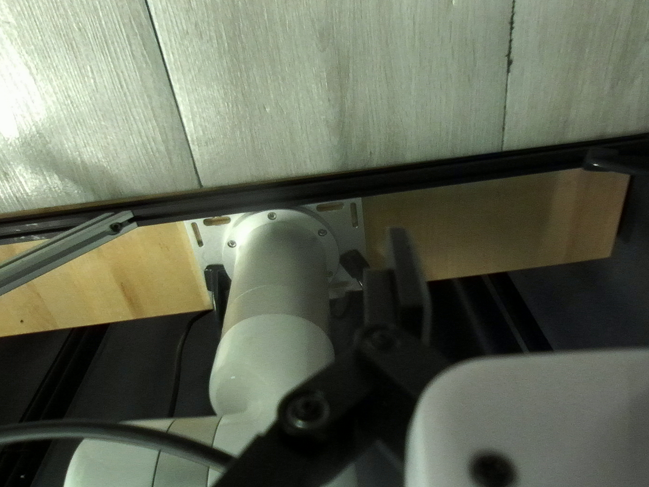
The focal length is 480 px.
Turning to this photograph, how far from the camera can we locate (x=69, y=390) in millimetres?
914

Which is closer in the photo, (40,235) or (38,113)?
(38,113)

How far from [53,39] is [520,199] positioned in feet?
1.52

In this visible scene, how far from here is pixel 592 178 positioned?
49.8 centimetres

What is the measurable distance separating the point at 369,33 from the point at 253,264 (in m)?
0.23

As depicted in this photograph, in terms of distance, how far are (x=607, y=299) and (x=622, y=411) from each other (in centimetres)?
62.3

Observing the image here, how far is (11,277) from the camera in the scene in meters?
0.43

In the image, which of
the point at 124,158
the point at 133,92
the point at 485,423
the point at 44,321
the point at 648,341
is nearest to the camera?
the point at 485,423

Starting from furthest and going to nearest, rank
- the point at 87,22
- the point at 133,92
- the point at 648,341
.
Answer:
the point at 648,341 → the point at 133,92 → the point at 87,22

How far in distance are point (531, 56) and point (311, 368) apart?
13.28 inches

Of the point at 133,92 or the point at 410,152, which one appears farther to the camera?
the point at 410,152

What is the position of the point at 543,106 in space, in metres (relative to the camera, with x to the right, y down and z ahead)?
(0.213, -0.133, 0.457)

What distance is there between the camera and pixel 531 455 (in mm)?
67

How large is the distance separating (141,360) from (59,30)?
66.2 cm

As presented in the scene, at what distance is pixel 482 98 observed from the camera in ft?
1.48

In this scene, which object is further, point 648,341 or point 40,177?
point 648,341

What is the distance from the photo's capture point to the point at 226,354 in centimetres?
38.7

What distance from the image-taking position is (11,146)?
0.47 metres

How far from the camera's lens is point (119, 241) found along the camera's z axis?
53.1 cm

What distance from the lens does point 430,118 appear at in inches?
18.17

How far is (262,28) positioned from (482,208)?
0.28m

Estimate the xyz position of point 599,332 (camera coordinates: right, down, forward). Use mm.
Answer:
(369, 119, 630)

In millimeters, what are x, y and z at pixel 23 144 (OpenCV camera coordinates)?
(-278, -92, 468)
